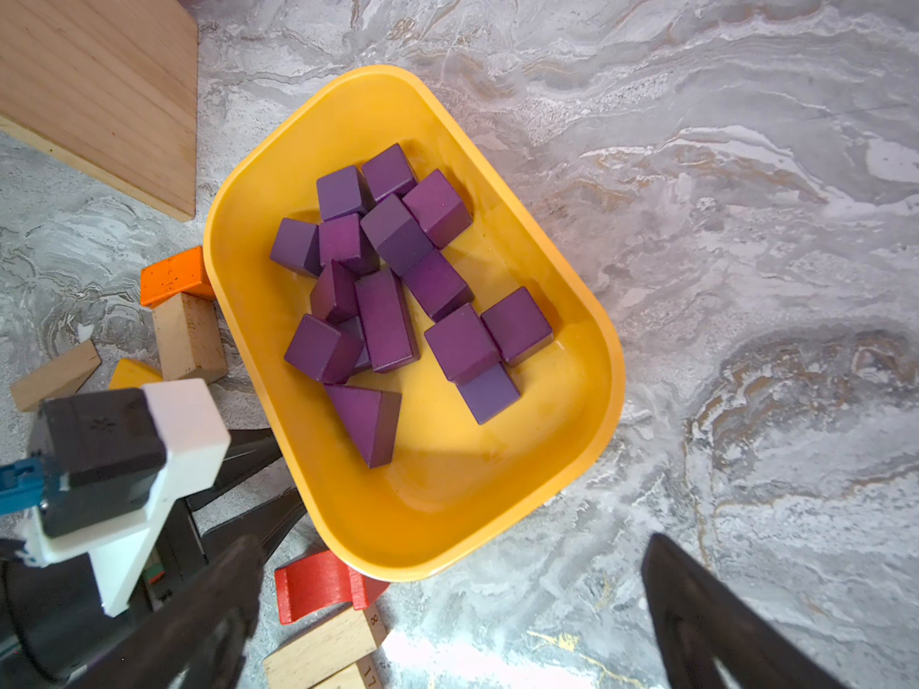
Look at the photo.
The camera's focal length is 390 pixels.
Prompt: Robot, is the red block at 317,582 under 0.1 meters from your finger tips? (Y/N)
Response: N

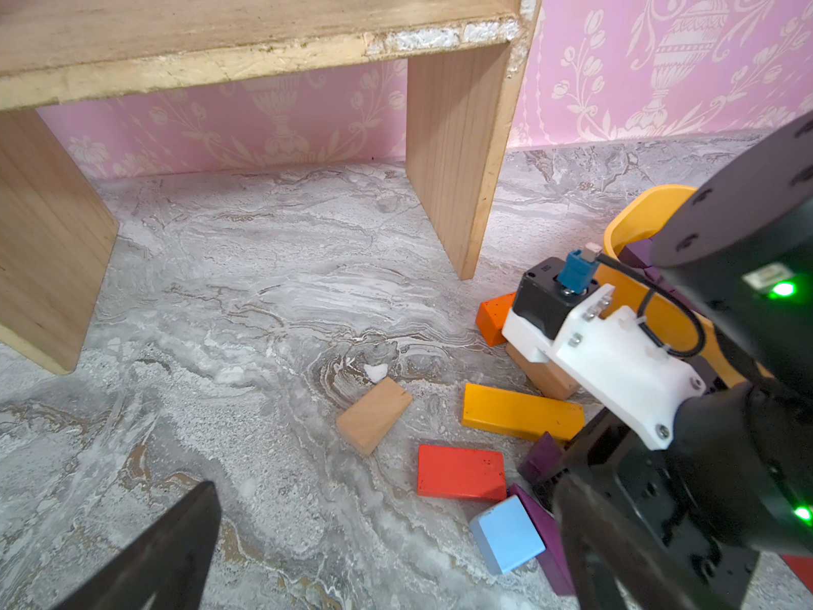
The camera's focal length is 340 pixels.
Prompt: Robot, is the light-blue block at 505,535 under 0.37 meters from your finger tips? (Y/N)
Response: Y

